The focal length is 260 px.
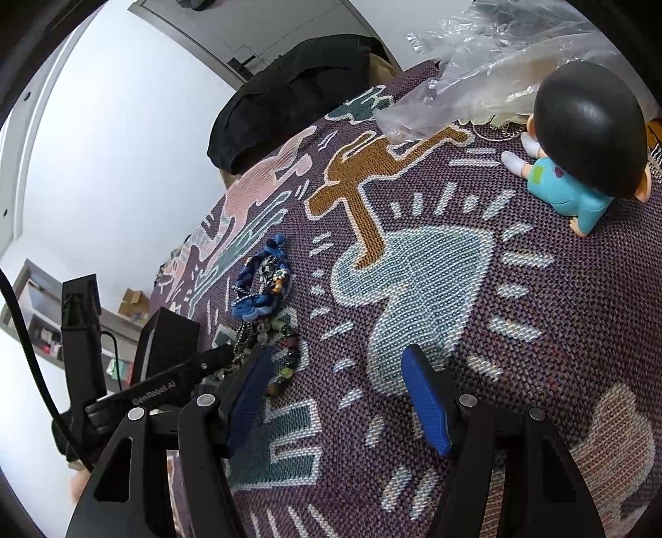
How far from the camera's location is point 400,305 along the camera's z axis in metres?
0.15

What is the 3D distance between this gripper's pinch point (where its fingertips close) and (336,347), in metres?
0.03

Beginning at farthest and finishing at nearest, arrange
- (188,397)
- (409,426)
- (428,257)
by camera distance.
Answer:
(188,397) > (428,257) > (409,426)

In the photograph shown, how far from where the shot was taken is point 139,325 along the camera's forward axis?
7.086ft

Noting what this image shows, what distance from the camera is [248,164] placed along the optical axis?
0.55m

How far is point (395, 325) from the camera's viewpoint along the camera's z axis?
14.2cm

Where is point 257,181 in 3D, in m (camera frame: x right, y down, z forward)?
(-0.131, -0.173, 0.390)

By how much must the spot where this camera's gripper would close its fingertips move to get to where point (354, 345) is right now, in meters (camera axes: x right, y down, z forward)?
(0.011, 0.001, 0.024)

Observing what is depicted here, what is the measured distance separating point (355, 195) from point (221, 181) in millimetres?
1677

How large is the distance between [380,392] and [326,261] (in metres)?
0.11

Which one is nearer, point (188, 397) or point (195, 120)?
point (188, 397)

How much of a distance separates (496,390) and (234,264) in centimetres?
31.0

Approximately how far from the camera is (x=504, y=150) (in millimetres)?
142

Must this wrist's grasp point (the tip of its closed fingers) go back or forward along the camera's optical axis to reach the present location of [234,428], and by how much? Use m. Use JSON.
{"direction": "back", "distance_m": 0.059}

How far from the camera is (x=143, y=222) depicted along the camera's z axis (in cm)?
157.0

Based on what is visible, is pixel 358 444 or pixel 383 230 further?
pixel 383 230

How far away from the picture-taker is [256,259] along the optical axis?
23.4 cm

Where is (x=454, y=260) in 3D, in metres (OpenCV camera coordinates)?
(0.069, -0.014, 0.136)

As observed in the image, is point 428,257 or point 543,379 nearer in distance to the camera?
point 543,379

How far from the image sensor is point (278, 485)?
0.13 metres

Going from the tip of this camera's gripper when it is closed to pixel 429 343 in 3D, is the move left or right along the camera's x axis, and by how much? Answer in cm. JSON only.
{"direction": "right", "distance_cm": 4.8}

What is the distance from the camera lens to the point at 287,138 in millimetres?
534

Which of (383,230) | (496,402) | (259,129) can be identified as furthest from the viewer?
(259,129)

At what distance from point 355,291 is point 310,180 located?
0.18m

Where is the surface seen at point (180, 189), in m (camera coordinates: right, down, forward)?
(-1.110, -0.680, 1.489)

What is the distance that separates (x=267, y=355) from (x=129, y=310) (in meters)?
2.83

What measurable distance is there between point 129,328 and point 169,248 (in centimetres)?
122.5
